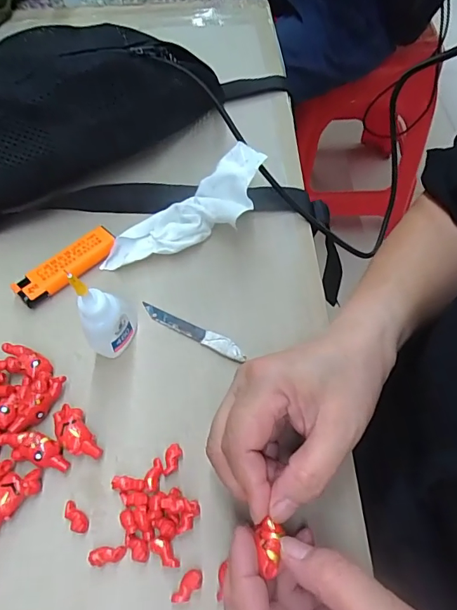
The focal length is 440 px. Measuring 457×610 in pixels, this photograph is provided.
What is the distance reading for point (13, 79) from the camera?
32.4cm

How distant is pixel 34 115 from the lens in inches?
12.38

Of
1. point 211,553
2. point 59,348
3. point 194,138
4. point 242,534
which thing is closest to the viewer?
point 242,534

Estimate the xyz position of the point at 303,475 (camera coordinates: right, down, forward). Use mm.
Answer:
(36, 81, 210)

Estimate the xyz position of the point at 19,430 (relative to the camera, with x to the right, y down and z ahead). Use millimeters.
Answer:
(-125, 75, 262)

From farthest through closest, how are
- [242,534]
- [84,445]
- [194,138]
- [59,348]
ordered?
[194,138]
[59,348]
[84,445]
[242,534]

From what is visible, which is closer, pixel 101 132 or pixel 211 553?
pixel 211 553

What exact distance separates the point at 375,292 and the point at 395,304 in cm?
1.8

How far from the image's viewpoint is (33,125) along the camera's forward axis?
1.046 ft

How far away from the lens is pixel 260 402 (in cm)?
21.4

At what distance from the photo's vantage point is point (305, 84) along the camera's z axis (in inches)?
32.08

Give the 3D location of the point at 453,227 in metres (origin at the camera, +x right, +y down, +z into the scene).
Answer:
(0.157, -0.054, 0.309)

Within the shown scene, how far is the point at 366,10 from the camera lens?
0.768m

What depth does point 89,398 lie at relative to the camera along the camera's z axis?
0.287 meters

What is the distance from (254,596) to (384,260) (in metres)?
0.223

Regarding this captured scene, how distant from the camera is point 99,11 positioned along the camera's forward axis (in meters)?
0.554

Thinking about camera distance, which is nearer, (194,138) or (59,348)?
(59,348)

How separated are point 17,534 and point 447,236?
326 millimetres

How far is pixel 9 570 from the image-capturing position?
23.8 cm

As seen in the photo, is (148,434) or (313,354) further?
(148,434)

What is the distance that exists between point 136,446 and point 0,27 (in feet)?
1.799

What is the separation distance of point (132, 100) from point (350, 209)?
0.970 metres

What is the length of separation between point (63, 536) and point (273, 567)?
0.119 m
